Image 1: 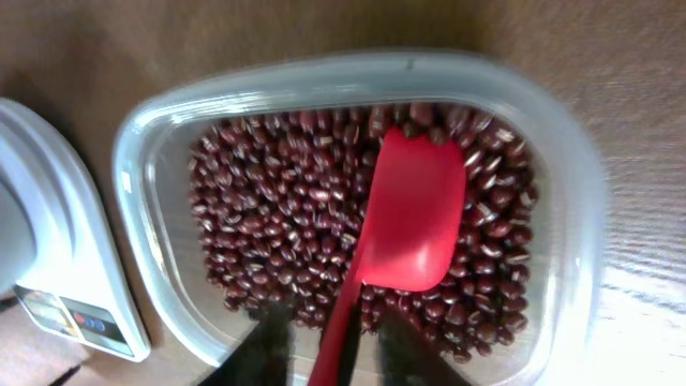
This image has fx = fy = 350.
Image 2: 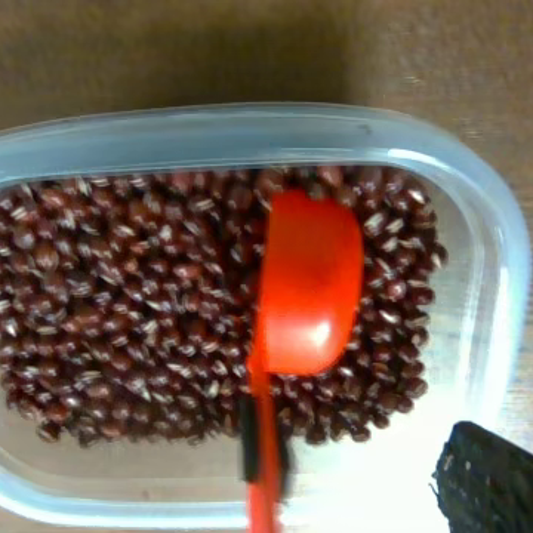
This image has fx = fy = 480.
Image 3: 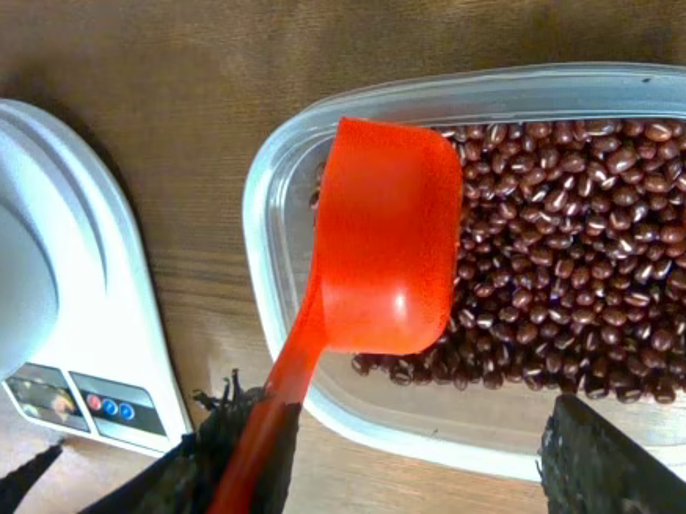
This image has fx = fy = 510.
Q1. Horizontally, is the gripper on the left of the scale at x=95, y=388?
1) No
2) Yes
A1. 1) No

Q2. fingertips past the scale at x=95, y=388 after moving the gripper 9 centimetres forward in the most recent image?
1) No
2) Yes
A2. 1) No

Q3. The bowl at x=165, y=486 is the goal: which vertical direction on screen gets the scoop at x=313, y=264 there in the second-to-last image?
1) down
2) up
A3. 1) down

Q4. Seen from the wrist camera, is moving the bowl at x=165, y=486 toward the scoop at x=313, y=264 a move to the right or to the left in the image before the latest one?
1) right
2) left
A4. 1) right

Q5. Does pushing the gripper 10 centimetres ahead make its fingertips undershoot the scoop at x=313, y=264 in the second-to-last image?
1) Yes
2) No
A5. 2) No

